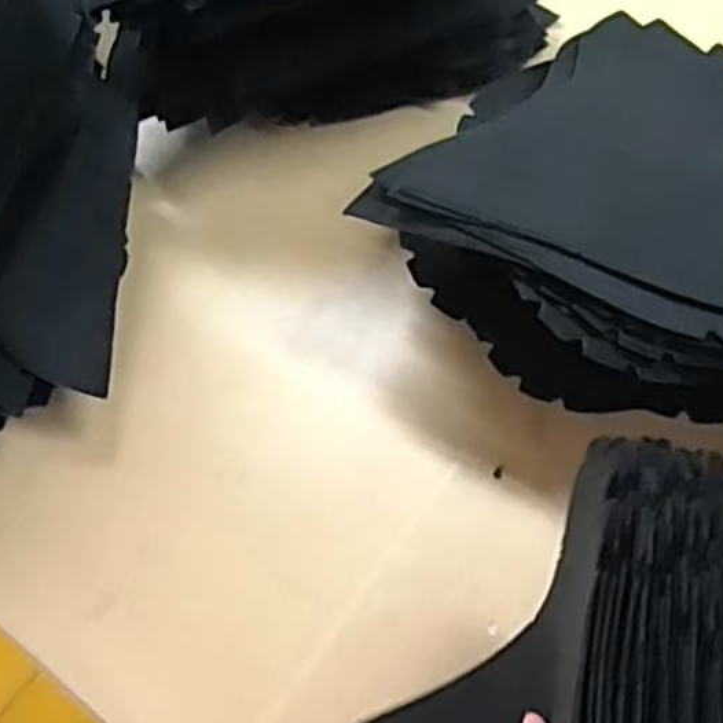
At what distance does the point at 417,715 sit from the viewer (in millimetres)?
456

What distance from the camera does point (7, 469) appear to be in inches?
22.12

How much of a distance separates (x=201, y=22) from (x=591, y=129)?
0.260 meters

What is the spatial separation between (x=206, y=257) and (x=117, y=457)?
165 mm

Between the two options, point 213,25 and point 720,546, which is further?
point 213,25

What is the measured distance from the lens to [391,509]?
20.63 inches

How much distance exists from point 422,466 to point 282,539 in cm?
9.3

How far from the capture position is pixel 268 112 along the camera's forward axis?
670 millimetres

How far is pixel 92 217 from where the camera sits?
0.567 metres

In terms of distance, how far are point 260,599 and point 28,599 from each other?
131 millimetres

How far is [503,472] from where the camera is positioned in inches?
20.88

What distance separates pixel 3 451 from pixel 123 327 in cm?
10.8

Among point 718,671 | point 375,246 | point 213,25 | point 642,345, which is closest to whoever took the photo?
point 718,671

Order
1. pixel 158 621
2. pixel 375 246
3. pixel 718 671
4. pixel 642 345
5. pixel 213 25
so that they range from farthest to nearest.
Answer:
pixel 375 246 > pixel 213 25 > pixel 158 621 > pixel 642 345 > pixel 718 671

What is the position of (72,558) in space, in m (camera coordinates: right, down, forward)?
(-0.168, 0.113, 0.532)

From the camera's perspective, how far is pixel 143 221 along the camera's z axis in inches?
25.91

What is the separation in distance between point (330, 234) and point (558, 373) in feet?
0.721

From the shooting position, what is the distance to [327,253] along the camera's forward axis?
2.126ft

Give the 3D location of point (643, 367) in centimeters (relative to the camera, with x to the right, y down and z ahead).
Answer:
(14.3, 0.3, 43.8)

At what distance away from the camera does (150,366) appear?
595mm

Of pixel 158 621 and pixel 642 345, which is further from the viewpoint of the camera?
pixel 158 621

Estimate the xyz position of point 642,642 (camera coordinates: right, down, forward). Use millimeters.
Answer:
(84, 83, 265)

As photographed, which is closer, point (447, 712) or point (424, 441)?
point (447, 712)
